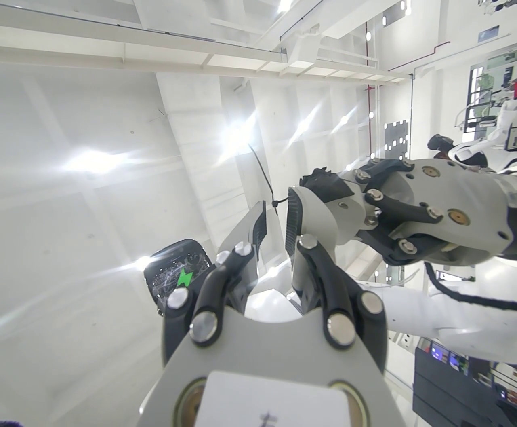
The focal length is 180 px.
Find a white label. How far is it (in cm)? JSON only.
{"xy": [234, 399], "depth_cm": 4.6}
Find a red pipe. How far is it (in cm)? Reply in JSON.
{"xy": [446, 42], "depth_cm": 545.0}
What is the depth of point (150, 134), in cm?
451.5
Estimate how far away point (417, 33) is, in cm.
596.7
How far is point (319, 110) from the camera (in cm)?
687.9
